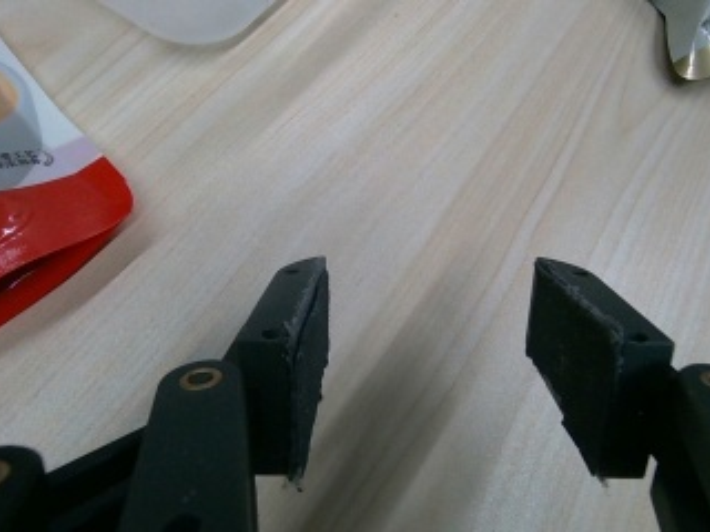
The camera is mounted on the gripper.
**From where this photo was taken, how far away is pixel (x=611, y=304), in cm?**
Roughly 7.6 cm.

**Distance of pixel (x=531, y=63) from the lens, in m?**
Roughly 0.175 m.

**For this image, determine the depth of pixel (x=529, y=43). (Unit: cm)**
Roughly 17.9 cm.

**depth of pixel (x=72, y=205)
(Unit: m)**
Roughly 0.124 m.

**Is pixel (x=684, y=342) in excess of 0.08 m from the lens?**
Yes.

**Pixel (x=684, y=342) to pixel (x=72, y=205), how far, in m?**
Roughly 0.174 m.

